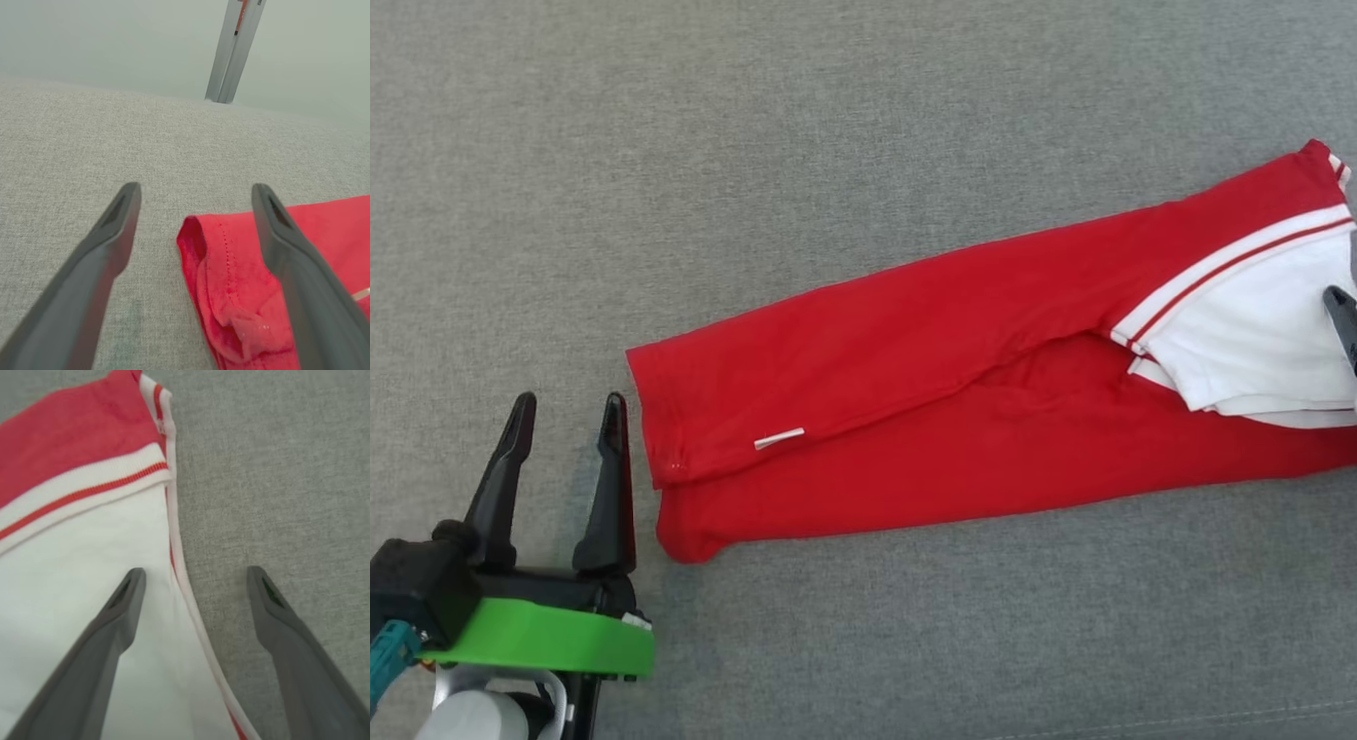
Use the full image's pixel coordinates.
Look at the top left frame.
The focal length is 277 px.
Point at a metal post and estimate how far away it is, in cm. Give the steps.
Pixel: (236, 44)
Edge pixels: (219, 34), (251, 44)
Span in the image = √((251 - 219)² + (44 - 34)²) = 34 px
True span ≈ 7.6 cm
Depth = focal length · true span / span in the image = 277 · 7.6 / 34 = 61.9 cm
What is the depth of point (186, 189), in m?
0.227
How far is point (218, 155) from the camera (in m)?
0.272
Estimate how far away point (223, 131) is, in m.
0.316
